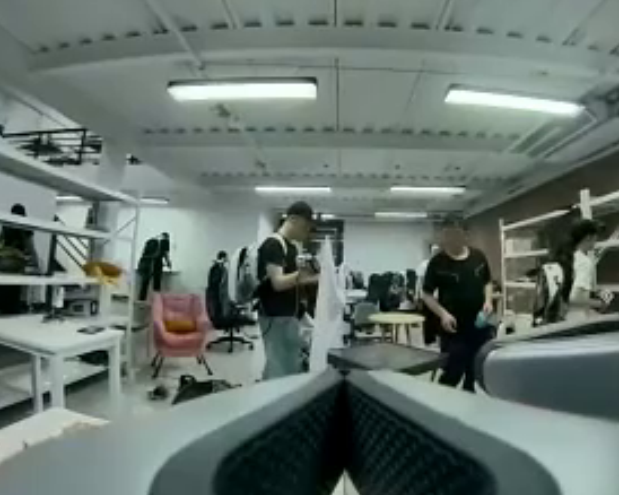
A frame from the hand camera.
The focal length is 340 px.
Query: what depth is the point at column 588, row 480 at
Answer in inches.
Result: 1.7 inches
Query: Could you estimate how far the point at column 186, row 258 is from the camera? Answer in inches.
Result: 213.0 inches
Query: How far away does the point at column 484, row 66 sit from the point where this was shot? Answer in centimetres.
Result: 238.3 centimetres
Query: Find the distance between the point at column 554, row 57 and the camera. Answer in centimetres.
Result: 193.3 centimetres
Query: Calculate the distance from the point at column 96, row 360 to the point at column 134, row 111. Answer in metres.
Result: 2.762 metres
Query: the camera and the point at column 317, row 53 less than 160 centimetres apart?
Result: no
